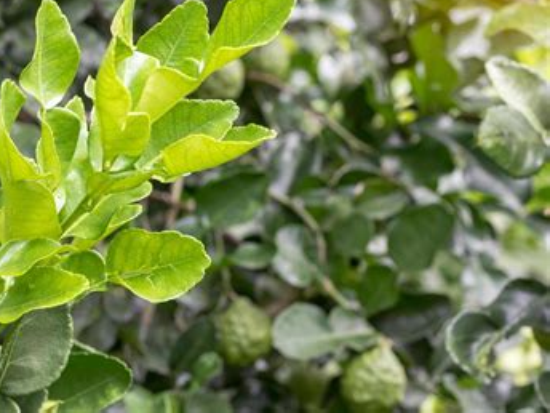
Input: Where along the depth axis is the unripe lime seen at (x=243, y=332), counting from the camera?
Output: Approximately 124.8 cm
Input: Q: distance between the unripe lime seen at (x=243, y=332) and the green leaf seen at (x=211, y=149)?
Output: Approximately 43.6 cm
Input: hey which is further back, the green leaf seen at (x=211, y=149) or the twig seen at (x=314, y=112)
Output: The twig
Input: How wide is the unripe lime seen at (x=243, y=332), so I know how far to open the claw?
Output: Approximately 4.7 cm
